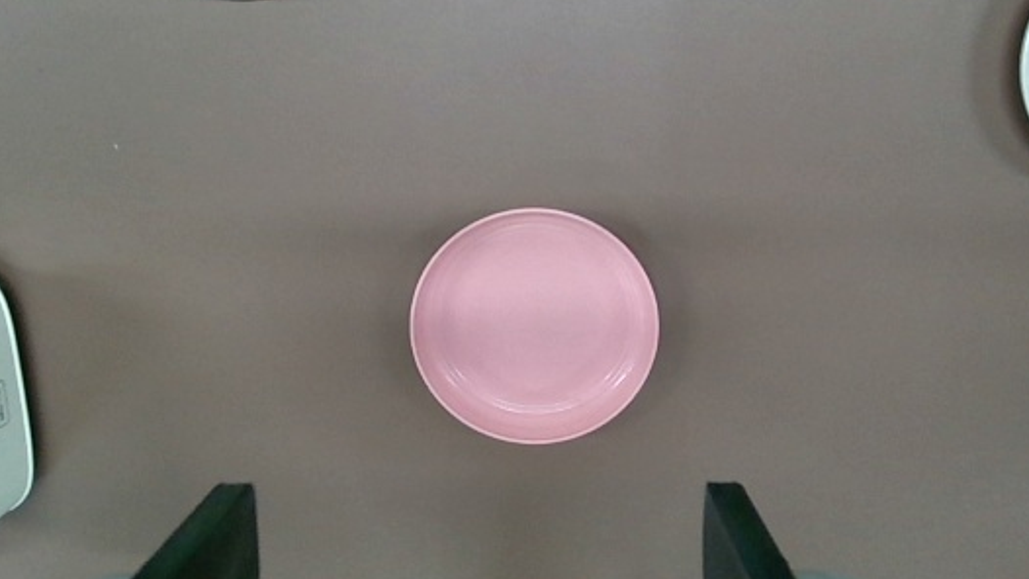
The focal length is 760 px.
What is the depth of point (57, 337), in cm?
63.5
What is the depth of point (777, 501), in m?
0.654
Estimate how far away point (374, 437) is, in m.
0.649
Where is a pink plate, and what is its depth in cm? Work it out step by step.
Pixel: (535, 313)
Endpoints: (411, 326), (658, 326)
Span in pixels = 658 - 411 = 247 px
Physical span ~ 19.6 cm
Distance from the camera = focal length * physical span / span in pixels = 760 * 19.6 / 247 = 60.3 cm
